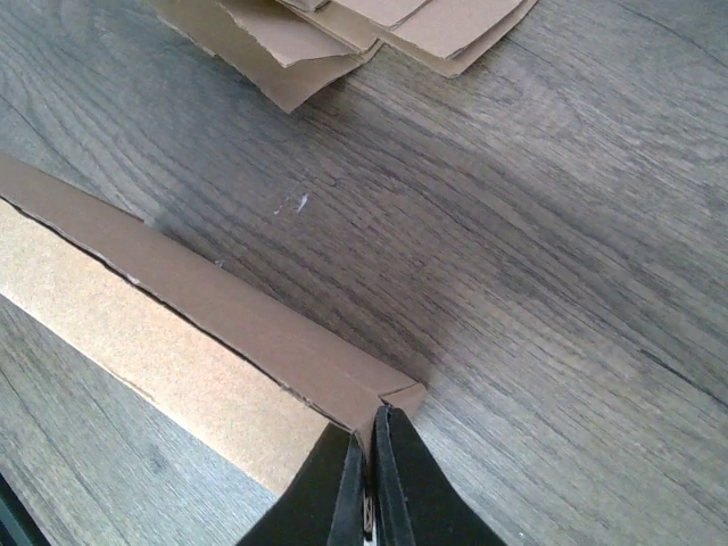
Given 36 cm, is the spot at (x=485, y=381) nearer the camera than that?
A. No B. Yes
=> B.
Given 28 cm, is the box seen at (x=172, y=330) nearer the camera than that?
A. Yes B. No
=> A.
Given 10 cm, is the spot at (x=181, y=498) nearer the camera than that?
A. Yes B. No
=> B.
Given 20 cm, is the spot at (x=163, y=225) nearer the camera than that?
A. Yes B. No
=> B.
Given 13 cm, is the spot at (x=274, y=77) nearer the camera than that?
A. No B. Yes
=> A.
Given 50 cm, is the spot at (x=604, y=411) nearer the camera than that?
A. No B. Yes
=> B.
